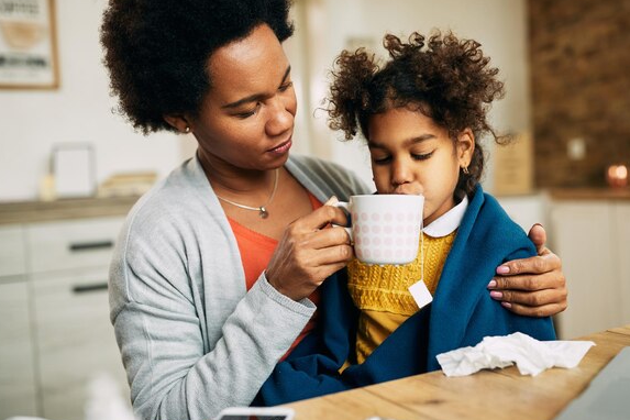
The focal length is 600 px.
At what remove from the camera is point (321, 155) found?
4.08 metres

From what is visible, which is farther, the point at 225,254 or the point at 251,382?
the point at 225,254

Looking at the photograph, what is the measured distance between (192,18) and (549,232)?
3.37 m

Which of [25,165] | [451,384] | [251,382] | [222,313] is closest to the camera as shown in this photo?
[451,384]

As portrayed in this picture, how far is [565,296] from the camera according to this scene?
3.32 feet

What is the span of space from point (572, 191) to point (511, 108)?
116 cm

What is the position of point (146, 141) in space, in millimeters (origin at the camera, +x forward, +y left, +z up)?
(3412, 948, 387)

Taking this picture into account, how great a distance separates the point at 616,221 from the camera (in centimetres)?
340

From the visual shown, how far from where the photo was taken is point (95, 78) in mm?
3298

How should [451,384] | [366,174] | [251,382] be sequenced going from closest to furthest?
1. [451,384]
2. [251,382]
3. [366,174]

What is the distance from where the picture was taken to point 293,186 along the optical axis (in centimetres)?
148

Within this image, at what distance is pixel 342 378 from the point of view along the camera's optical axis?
1.10 meters

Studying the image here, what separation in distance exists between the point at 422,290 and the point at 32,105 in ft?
9.10

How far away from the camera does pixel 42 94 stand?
3189mm

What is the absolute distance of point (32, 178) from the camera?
3.18 meters

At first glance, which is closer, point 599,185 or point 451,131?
point 451,131

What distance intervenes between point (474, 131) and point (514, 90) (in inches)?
146

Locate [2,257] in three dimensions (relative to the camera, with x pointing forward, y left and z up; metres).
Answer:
(2.53, 1.30, -0.20)

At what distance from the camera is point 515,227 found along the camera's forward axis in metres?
1.12

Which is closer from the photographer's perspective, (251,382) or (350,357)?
(251,382)

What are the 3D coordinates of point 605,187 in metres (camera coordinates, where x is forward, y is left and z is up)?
(4.10, -1.97, 0.15)

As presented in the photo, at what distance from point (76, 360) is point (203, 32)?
194cm

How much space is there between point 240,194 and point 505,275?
625 millimetres
